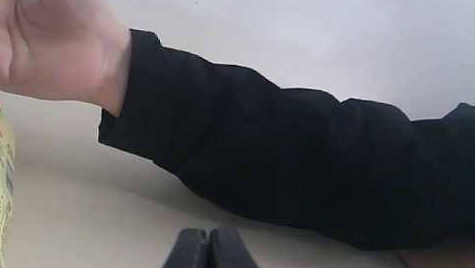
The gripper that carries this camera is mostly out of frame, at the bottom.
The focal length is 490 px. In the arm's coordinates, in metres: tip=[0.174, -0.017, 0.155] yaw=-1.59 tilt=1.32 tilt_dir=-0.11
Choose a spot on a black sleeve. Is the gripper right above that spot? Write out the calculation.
Black sleeve: pixel (284, 156)
Where the gripper would land: below the picture
Offset right in the picture: about 0.110 m
Offset up in the picture: about 0.218 m
Picture right, in the arm's axes = (cos(yaw), sin(yaw)) = (cos(-1.59), sin(-1.59)) = (-0.019, -1.000)
Picture up, in the arm's axes = (-sin(yaw), cos(yaw)) = (1.000, -0.019)
Move = offset right * picture right + offset up * picture up = 0.110 * (-0.019, -1.000) + 0.218 * (1.000, -0.019) = (0.216, -0.114) m
Target = tip + move = (0.174, -0.017) + (0.216, -0.114) = (0.390, -0.131) m
Length of the move = sqrt(0.216^2 + (-0.114)^2) = 0.244 m
Lined up (within 0.02 m)? 0.244 >= 0.02, so no
